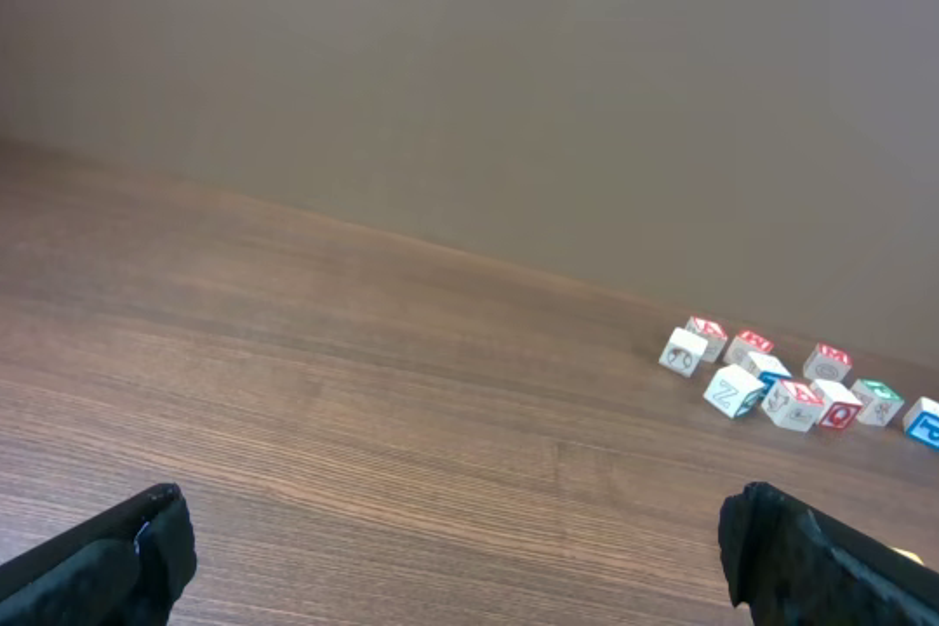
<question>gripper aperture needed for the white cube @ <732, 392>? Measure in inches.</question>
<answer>1.5 in.</answer>
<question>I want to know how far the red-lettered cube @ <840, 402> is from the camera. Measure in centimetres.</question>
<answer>48.2 cm.</answer>
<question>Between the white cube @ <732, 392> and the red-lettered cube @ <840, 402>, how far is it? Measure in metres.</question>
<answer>0.105 m.</answer>
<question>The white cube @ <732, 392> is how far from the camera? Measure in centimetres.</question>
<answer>46.4 cm.</answer>
